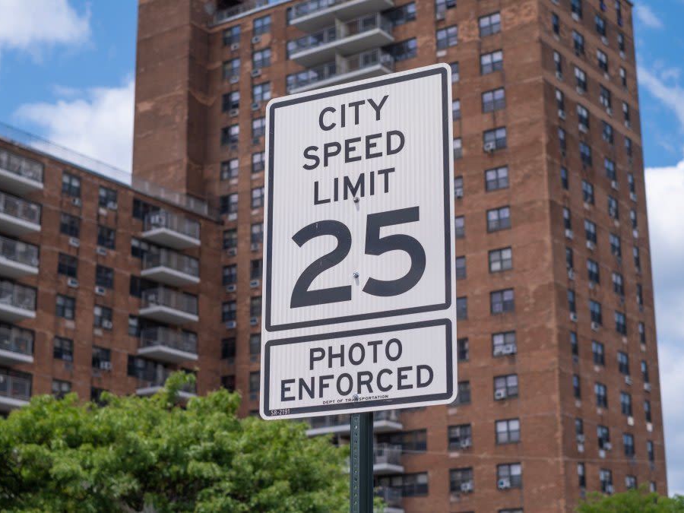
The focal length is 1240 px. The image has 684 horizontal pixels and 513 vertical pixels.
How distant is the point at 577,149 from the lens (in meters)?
78.1

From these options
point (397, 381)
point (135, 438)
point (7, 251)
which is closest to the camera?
point (397, 381)

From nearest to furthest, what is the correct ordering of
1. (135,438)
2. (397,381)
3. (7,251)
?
(397,381), (135,438), (7,251)

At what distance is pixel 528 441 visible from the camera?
230 ft

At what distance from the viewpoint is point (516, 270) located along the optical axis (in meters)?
73.0

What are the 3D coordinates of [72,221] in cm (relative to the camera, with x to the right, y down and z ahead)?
(-1566, -203, 7209)

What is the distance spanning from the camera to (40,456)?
37053 mm

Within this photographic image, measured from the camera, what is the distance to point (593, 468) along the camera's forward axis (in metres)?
71.9

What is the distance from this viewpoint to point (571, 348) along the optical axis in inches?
2862

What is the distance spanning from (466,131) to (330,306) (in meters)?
72.4

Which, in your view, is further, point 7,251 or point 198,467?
point 7,251

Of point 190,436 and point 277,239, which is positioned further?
point 190,436

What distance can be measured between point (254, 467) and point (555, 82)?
43.3 metres

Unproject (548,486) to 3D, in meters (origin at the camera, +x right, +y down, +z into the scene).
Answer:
(11.52, 12.85, 68.96)

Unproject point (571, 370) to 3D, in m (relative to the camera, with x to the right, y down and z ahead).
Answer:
(13.43, 6.66, 72.13)

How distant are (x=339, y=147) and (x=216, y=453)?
34.8 meters

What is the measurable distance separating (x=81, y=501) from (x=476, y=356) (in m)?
39.0

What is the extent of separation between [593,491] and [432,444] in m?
10.1

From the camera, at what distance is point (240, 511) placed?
126 feet

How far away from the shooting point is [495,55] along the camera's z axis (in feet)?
253

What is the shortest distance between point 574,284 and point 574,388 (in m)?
6.45

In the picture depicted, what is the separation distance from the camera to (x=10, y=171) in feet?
219

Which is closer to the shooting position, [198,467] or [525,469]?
[198,467]
